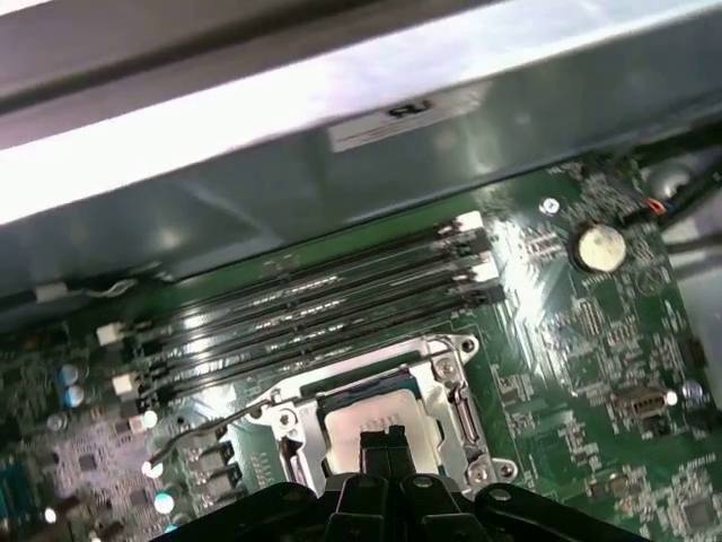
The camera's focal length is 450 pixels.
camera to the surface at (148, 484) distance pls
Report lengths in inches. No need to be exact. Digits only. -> 7
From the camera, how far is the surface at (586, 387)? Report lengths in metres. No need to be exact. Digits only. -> 0.19
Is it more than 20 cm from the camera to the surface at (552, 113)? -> No.
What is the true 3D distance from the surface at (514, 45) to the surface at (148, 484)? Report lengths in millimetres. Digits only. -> 206
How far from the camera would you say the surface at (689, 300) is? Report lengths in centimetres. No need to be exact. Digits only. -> 21
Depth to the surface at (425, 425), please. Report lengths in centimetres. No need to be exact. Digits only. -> 18
